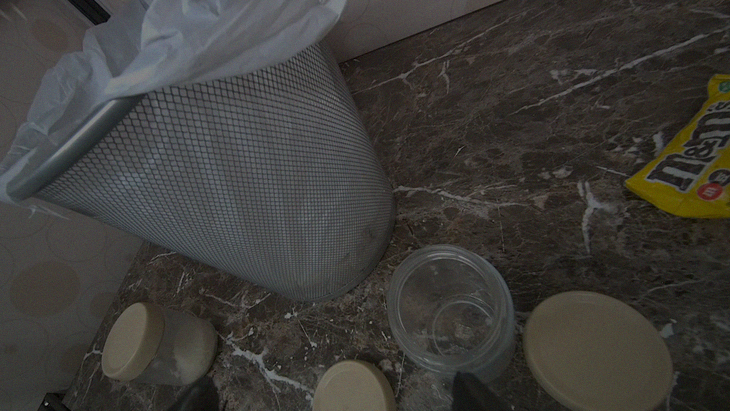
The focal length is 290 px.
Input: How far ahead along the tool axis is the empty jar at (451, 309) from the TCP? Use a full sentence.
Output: Counting only the direction the gripper points, the empty jar at (451, 309) is ahead of the jaw tips by 15.8 cm.
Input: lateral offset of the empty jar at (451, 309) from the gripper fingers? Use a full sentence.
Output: I need to move sideways to line up with the empty jar at (451, 309), and the move is 11.2 cm right.
